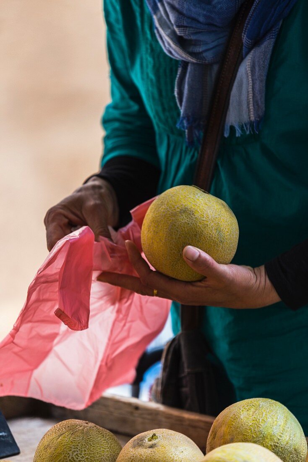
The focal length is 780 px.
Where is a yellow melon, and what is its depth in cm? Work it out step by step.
Location: (187, 229)
Opposite edges: (141, 243), (235, 218)
Span in the image = √((235 − 141)² + (243 − 218)²) = 97 px
Physical span ≈ 10.0 cm
Distance from the camera = focal length × physical span / span in the image = 780 × 10.0 / 97 = 80.4 cm
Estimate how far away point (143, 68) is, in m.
0.947
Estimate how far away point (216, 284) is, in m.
0.791
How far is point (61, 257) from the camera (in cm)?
79.9
